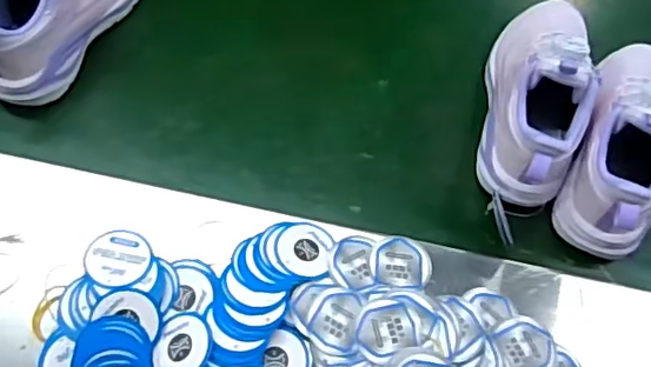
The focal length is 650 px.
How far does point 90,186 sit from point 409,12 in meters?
0.35

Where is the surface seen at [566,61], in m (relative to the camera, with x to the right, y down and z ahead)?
(0.183, -0.092, 0.496)

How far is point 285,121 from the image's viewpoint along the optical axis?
588mm

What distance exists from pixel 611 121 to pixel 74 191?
0.43 meters

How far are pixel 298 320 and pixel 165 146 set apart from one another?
19.9cm

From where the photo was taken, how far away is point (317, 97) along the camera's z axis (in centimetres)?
60.2

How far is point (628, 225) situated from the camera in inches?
18.44

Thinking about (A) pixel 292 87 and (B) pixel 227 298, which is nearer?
(B) pixel 227 298

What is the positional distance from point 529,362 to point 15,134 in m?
0.45

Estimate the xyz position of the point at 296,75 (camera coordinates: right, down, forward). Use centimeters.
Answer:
(-2.7, -10.1, 61.1)

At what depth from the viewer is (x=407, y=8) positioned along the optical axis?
0.67m

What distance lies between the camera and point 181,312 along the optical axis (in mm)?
466

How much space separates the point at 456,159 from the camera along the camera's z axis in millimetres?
576

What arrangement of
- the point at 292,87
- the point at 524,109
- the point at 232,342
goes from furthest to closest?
the point at 292,87
the point at 524,109
the point at 232,342

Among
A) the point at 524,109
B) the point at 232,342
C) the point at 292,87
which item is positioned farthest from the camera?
the point at 292,87

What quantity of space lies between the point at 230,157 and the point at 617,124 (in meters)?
0.31

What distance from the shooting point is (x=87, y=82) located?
59.1 cm

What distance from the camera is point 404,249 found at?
1.663 feet

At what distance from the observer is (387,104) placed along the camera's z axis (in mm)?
600

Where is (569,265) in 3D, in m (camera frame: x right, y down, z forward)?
(0.198, 0.066, 0.533)

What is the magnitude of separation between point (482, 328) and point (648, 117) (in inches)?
7.77

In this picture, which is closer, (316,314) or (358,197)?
(316,314)
